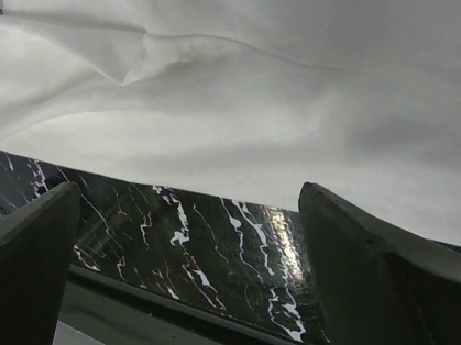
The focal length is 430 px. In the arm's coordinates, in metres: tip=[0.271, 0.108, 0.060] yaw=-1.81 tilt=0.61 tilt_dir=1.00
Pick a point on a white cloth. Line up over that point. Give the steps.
White cloth: at (247, 33)
Spot straight below the gripper: (256, 115)
Error right in the image ≈ -0.007 m
Error up in the image ≈ 0.036 m
Image right, in the arm's axes = (cos(yaw), sin(yaw)) = (cos(-1.81), sin(-1.81)) = (-0.237, -0.972)
Image up, in the arm's axes = (-sin(yaw), cos(yaw)) = (0.972, -0.237)
Move = error right * image right + error up * image up = -0.007 * (-0.237, -0.972) + 0.036 * (0.972, -0.237) = (0.037, -0.002) m
New position = tip + move = (0.271, 0.108) + (0.037, -0.002) = (0.308, 0.106) m
Length of the move = sqrt(0.037^2 + (-0.002)^2) = 0.037 m
Lined up before the move (within 0.02 m)? 0.037 >= 0.02, so no
